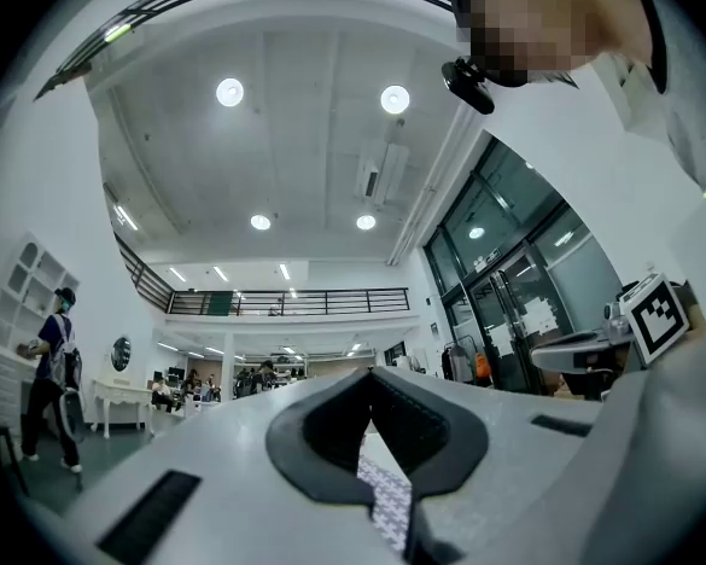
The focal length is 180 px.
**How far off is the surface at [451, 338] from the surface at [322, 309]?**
11 feet.

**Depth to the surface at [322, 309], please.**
16 feet.

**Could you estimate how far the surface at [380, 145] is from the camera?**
11 feet.

